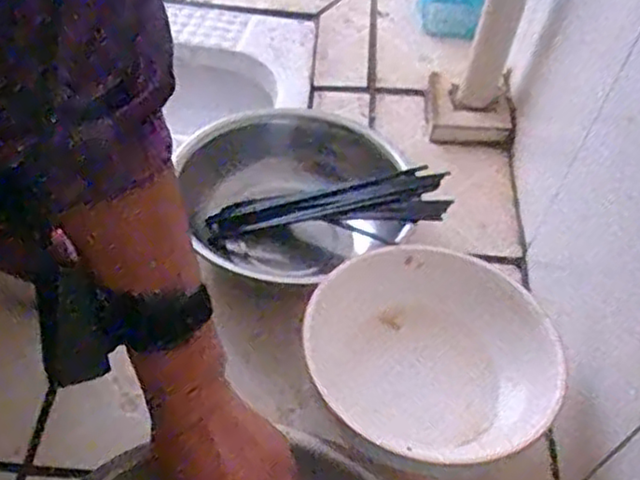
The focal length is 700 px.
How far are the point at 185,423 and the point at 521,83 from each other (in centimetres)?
70.6

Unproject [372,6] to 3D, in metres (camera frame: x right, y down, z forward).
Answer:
(0.086, -0.379, 1.169)

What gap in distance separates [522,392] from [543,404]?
0.069 feet

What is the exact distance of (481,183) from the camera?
35.81 inches

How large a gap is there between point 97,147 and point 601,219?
563 mm

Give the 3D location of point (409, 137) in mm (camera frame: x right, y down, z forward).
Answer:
(124, -141, 983)

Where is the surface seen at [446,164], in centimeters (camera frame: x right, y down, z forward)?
(16.7, -9.9, 93.4)

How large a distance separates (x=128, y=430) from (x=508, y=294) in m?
0.393

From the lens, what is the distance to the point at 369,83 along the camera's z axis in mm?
1057

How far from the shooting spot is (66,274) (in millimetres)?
393

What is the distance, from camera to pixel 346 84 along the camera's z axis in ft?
3.510

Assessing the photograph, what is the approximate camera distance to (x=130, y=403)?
69.0 cm

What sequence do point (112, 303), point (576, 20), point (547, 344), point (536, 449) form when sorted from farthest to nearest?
point (576, 20)
point (536, 449)
point (547, 344)
point (112, 303)

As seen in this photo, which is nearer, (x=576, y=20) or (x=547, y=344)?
(x=547, y=344)

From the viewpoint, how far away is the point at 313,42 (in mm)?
1125

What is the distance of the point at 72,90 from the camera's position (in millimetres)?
357

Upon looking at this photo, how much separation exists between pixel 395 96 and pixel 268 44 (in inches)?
8.96

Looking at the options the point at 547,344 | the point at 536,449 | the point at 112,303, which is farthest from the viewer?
the point at 536,449

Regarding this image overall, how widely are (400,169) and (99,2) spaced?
51.3cm

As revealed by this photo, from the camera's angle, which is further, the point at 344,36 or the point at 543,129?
the point at 344,36

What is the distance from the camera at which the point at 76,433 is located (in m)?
0.694

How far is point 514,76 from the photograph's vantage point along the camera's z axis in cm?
95.8
